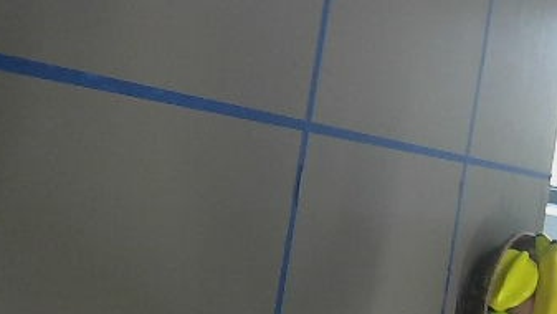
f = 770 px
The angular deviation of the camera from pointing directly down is 55°.
